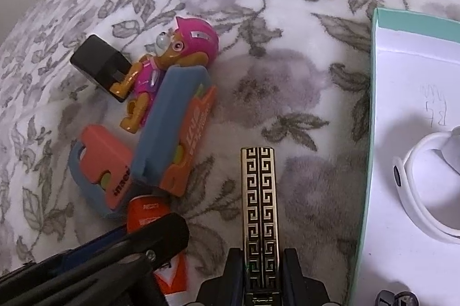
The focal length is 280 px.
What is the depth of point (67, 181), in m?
0.180
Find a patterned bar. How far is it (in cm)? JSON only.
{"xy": [260, 208], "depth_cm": 11.8}
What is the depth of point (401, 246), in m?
0.113
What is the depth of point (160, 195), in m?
0.145
